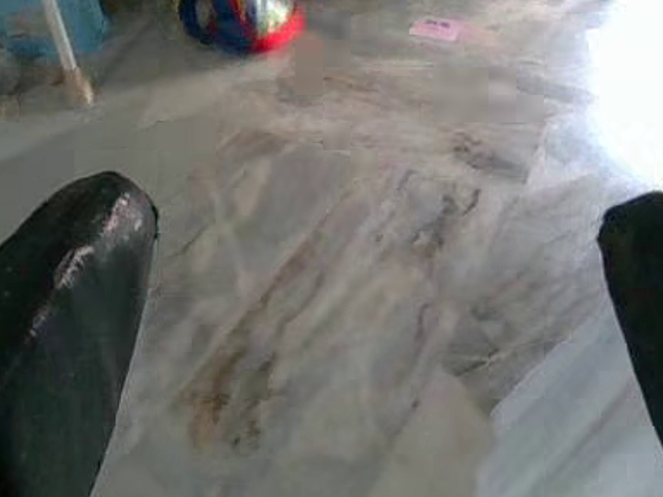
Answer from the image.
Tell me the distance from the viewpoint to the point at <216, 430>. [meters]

approx. 0.933 metres

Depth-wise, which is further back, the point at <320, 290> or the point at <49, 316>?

the point at <320, 290>

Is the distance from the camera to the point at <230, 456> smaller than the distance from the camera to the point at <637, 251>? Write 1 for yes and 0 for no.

0

